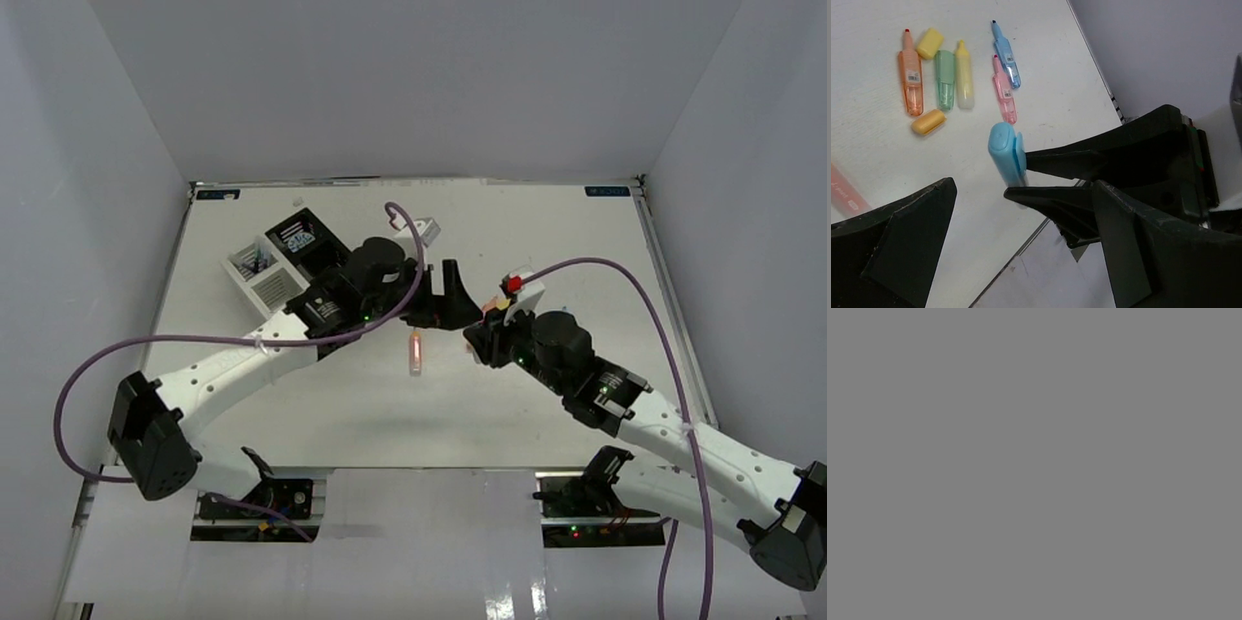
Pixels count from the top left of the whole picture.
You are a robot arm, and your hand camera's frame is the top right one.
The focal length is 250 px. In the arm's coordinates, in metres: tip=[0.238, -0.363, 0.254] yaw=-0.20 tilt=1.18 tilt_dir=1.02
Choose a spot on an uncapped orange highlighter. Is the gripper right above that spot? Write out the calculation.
Uncapped orange highlighter: at (910, 84)
Where the gripper would land: (914, 191)
Gap right in the picture ≈ -0.021 m
Gap up in the picture ≈ 0.138 m
Picture right, in the arm's axes = (cos(yaw), sin(yaw)) = (cos(-0.20), sin(-0.20)) = (0.980, -0.199)
Picture up, in the arm's axes = (-sin(yaw), cos(yaw)) = (0.199, 0.980)
Move = gap right × picture right + gap up × picture up = -0.021 × (0.980, -0.199) + 0.138 × (0.199, 0.980) = (0.007, 0.139) m
Goal = tip + move = (0.238, -0.363) + (0.007, 0.139) = (0.245, -0.224) m
Length of the move = √(0.007² + 0.139²) = 0.139 m
Lined up (within 0.02 m)? 0.139 ≥ 0.02, so no
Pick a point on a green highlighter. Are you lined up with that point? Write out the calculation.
Green highlighter: at (945, 79)
Where the gripper would land: (914, 191)
Gap right in the picture ≈ 0.024 m
Gap up in the picture ≈ 0.157 m
Picture right, in the arm's axes = (cos(yaw), sin(yaw)) = (cos(-0.20), sin(-0.20)) = (0.980, -0.199)
Picture up, in the arm's axes = (-sin(yaw), cos(yaw)) = (0.199, 0.980)
Move = gap right × picture right + gap up × picture up = 0.024 × (0.980, -0.199) + 0.157 × (0.199, 0.980) = (0.055, 0.149) m
Goal = tip + move = (0.238, -0.363) + (0.055, 0.149) = (0.293, -0.214) m
Length of the move = √(0.055² + 0.149²) = 0.159 m
Lined up (within 0.02 m)? 0.159 ≥ 0.02, so no
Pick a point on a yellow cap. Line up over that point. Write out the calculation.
Yellow cap: at (930, 43)
Where the gripper would land: (914, 191)
Gap right in the picture ≈ -0.002 m
Gap up in the picture ≈ 0.200 m
Picture right, in the arm's axes = (cos(yaw), sin(yaw)) = (cos(-0.20), sin(-0.20)) = (0.980, -0.199)
Picture up, in the arm's axes = (-sin(yaw), cos(yaw)) = (0.199, 0.980)
Move = gap right × picture right + gap up × picture up = -0.002 × (0.980, -0.199) + 0.200 × (0.199, 0.980) = (0.038, 0.196) m
Goal = tip + move = (0.238, -0.363) + (0.038, 0.196) = (0.276, -0.167) m
Length of the move = √(0.038² + 0.196²) = 0.200 m
Lined up before moving (within 0.02 m)? 0.200 ≥ 0.02, so no
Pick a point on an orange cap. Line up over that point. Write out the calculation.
Orange cap: at (929, 122)
Where the gripper would land: (914, 191)
Gap right in the picture ≈ 0.005 m
Gap up in the picture ≈ 0.089 m
Picture right, in the arm's axes = (cos(yaw), sin(yaw)) = (cos(-0.20), sin(-0.20)) = (0.980, -0.199)
Picture up, in the arm's axes = (-sin(yaw), cos(yaw)) = (0.199, 0.980)
Move = gap right × picture right + gap up × picture up = 0.005 × (0.980, -0.199) + 0.089 × (0.199, 0.980) = (0.023, 0.086) m
Goal = tip + move = (0.238, -0.363) + (0.023, 0.086) = (0.261, -0.277) m
Length of the move = √(0.023² + 0.086²) = 0.089 m
Lined up before moving (within 0.02 m)? 0.089 ≥ 0.02, so no
